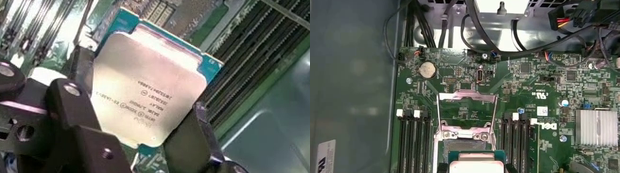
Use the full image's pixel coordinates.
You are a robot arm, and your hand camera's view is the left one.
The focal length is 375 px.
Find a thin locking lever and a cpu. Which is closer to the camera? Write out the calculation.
Thin locking lever: at (289, 17), depth ~ 21.3 cm
Cpu: at (149, 97), depth ~ 14.5 cm
Compare the depths: 14.5 < 21.3
Closer to the camera: cpu
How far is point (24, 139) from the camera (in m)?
0.11
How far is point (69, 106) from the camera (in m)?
0.10
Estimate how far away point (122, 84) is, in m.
0.14
